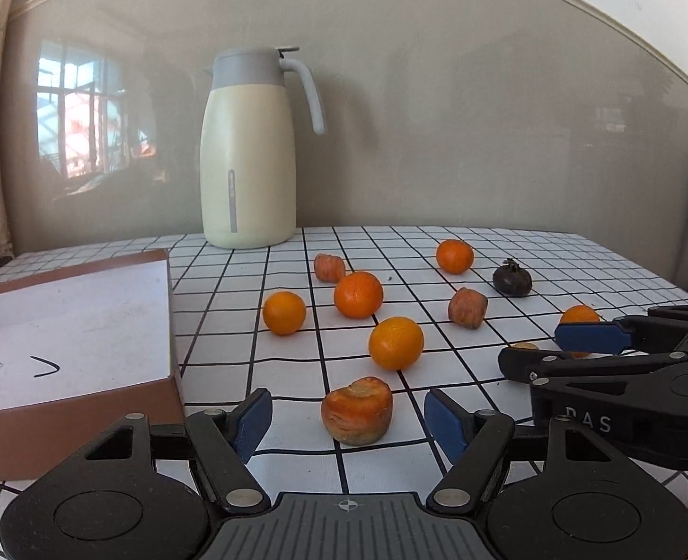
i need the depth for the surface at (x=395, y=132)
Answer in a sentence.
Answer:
The camera sees the surface at (x=395, y=132) at a depth of 57.2 cm.
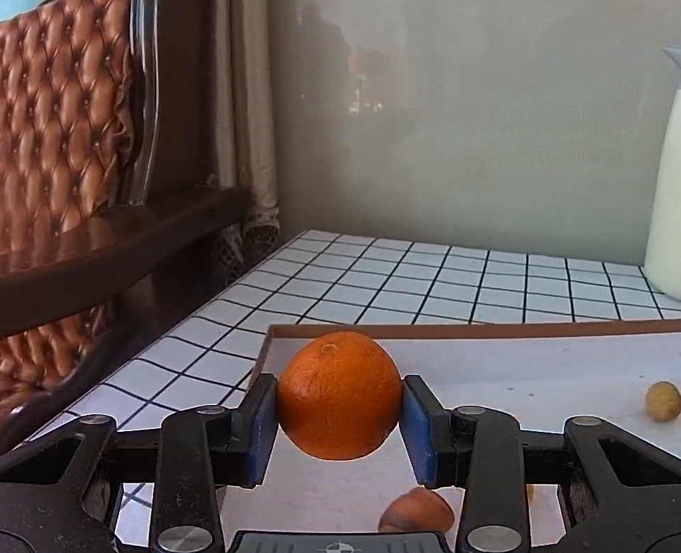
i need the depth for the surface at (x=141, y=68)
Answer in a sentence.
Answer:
The camera sees the surface at (x=141, y=68) at a depth of 56.0 cm.
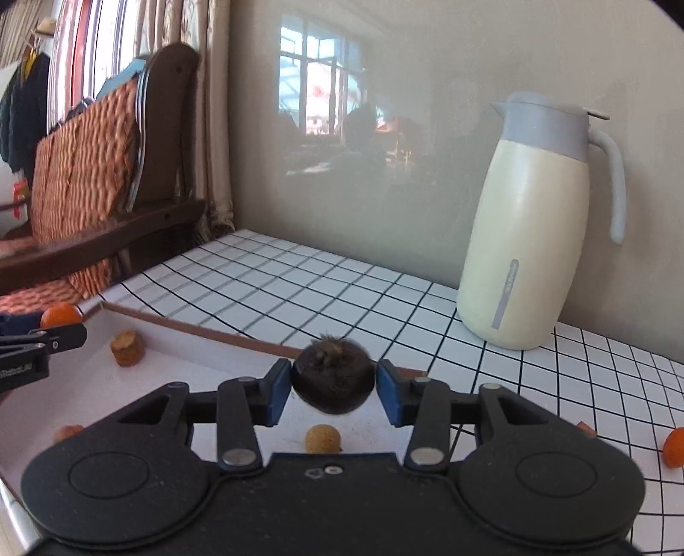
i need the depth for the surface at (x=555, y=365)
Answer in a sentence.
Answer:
The camera sees the surface at (x=555, y=365) at a depth of 29.8 cm.
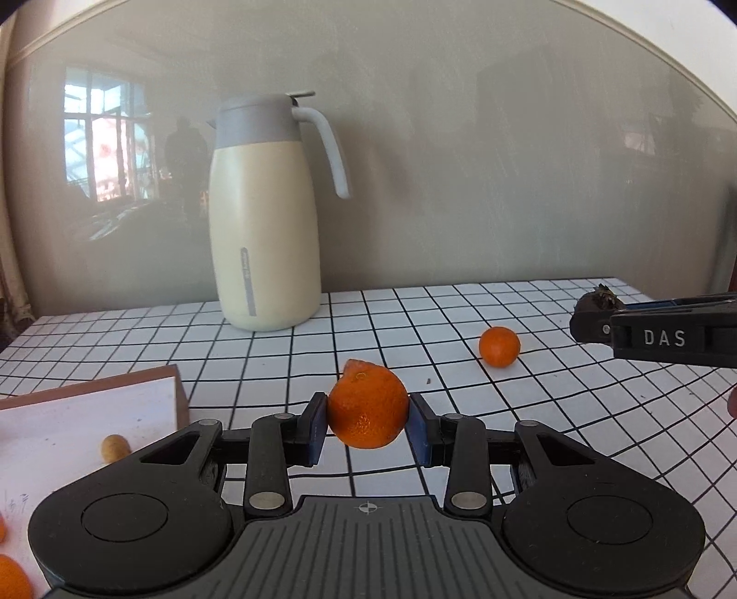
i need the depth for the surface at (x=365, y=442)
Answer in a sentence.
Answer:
The camera sees the surface at (x=365, y=442) at a depth of 13.9 cm.
